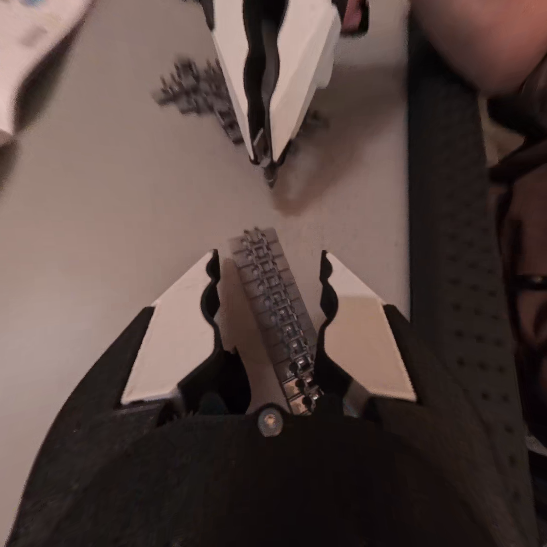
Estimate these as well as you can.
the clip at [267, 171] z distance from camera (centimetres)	14
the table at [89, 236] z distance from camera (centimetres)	15
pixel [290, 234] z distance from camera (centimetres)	19
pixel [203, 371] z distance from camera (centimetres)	7
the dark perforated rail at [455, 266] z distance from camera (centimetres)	20
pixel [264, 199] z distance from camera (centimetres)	19
